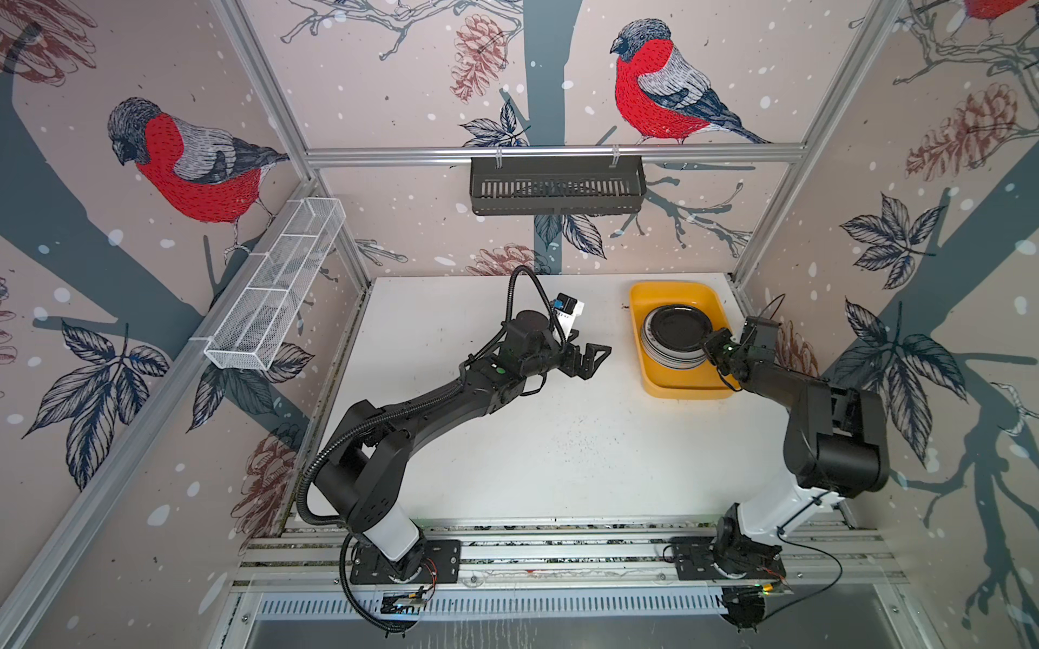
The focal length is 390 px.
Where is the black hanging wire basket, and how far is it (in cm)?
(585, 188), 106.8 cm
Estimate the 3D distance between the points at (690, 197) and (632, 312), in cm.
35.4
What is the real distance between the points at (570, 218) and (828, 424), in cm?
79.7
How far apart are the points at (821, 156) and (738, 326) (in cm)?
46.1
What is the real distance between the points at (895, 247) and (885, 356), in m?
0.20
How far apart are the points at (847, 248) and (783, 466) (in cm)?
53.7
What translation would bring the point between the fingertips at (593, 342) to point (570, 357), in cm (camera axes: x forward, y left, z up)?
-8.6, 5.7, -2.2
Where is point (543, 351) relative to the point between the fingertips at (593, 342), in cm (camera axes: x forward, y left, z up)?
-10.0, 10.6, -0.9
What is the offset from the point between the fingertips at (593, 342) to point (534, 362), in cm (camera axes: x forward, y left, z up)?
-11.7, 12.2, -2.6
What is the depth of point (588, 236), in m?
1.17
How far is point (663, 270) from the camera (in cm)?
125.5
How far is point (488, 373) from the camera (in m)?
0.64
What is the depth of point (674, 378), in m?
0.99
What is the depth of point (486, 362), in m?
0.67
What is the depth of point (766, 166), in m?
0.98
